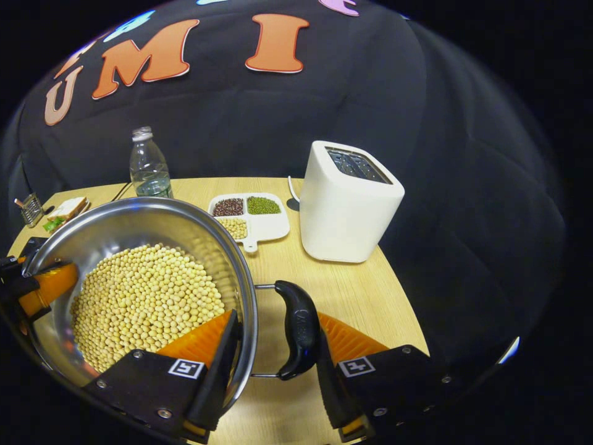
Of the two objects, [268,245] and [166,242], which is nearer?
[166,242]

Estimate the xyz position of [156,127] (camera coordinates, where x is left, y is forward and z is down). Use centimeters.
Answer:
(36.3, 40.5, -31.6)

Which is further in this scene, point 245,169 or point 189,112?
point 245,169

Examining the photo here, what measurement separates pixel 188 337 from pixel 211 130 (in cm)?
54.1

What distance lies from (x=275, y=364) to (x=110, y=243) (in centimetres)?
25.2

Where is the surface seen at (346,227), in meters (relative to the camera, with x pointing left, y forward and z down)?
(-0.063, 0.247, 0.006)

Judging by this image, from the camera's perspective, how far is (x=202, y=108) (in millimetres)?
405

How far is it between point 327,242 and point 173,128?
51.1 centimetres

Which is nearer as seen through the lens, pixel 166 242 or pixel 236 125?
pixel 166 242

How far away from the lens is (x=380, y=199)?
218 millimetres

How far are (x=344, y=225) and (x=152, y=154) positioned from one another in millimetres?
263

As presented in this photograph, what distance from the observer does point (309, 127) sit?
51.1cm

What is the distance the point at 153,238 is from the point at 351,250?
0.830ft

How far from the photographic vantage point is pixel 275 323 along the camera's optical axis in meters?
0.20

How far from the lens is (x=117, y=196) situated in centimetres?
38.7

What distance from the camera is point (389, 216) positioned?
0.23 m

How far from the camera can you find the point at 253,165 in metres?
0.56

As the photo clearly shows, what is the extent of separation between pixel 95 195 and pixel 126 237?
1.521 ft

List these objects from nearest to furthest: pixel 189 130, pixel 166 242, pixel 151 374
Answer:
pixel 151 374, pixel 166 242, pixel 189 130

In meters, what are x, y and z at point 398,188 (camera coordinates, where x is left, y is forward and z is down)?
(-0.122, 0.219, -0.048)

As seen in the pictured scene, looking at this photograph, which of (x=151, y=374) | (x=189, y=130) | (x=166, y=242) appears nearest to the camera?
(x=151, y=374)

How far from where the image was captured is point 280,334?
0.19 metres

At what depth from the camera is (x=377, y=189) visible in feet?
0.70
